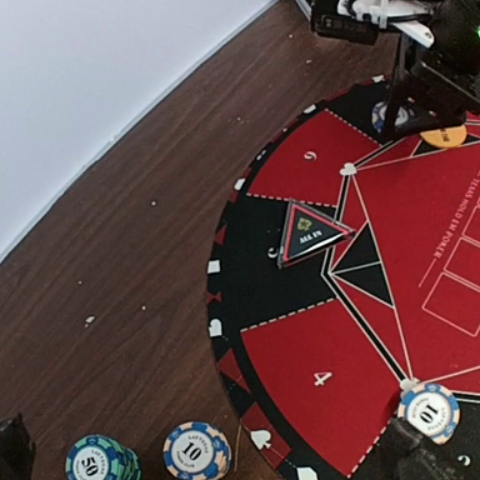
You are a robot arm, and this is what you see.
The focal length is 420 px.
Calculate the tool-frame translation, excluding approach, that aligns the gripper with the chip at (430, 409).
Right by 5.5 inches, down by 4.0 inches.
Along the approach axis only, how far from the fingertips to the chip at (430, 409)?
3.6 inches.
